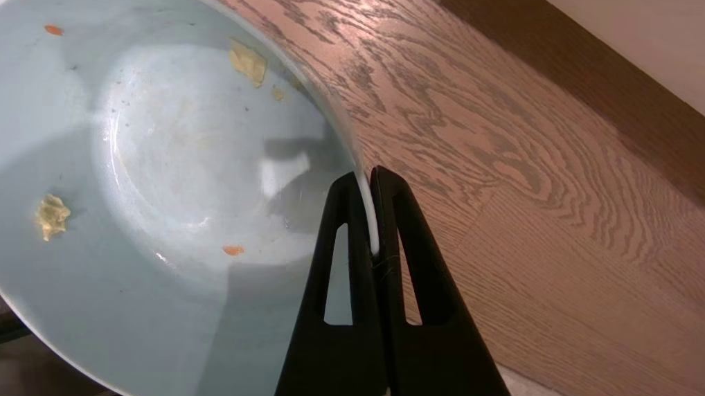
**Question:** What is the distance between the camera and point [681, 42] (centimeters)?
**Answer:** 42.4

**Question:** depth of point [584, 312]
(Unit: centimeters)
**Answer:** 80.0

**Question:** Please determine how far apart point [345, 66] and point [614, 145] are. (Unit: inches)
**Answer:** 16.9

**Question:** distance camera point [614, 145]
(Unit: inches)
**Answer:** 27.5

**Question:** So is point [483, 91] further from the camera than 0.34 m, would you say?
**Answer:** yes

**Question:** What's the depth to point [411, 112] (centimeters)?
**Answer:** 63.8

